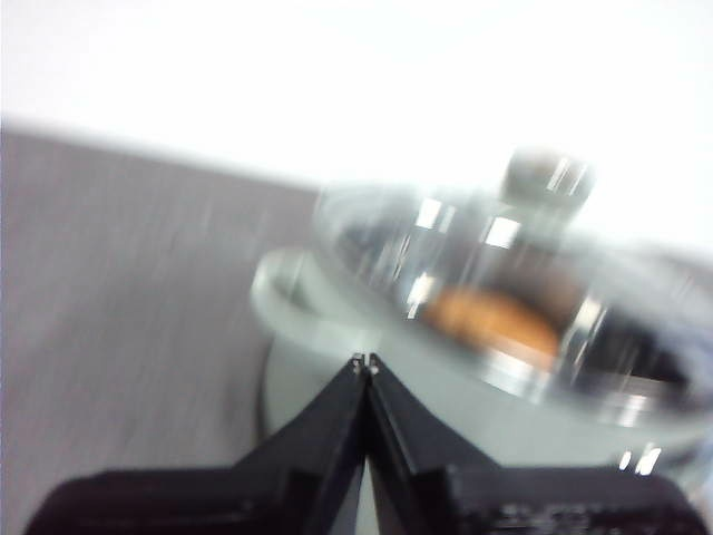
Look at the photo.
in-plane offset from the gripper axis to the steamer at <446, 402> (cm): right: 3.3, down: 5.0
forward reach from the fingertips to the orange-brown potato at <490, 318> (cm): 19.1
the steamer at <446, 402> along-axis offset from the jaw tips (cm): 5.6
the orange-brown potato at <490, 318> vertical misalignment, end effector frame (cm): down: 7.9
